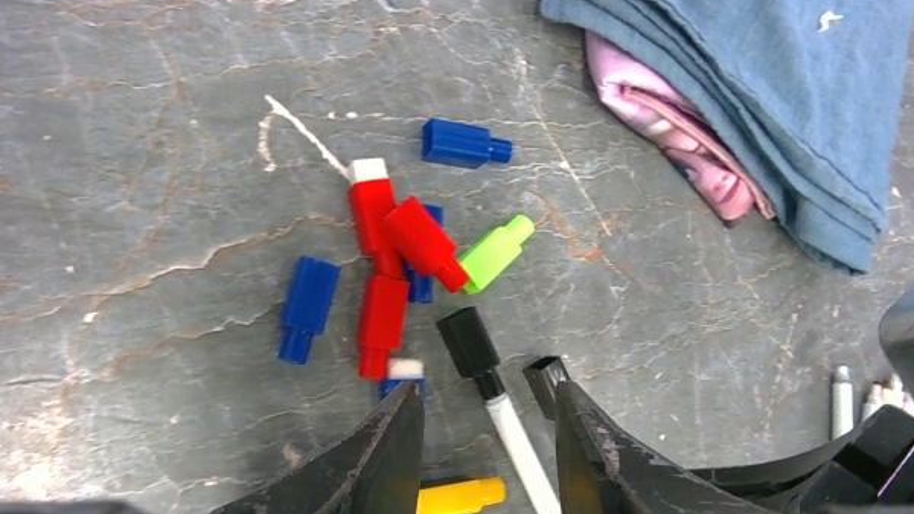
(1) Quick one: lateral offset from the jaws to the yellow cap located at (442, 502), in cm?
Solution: Left 1.6 centimetres.
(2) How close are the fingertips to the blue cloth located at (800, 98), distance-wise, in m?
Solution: Roughly 0.210 metres.
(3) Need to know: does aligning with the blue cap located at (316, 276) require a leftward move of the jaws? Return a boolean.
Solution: True
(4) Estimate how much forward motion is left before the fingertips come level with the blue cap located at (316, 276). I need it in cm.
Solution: Roughly 4.9 centimetres.
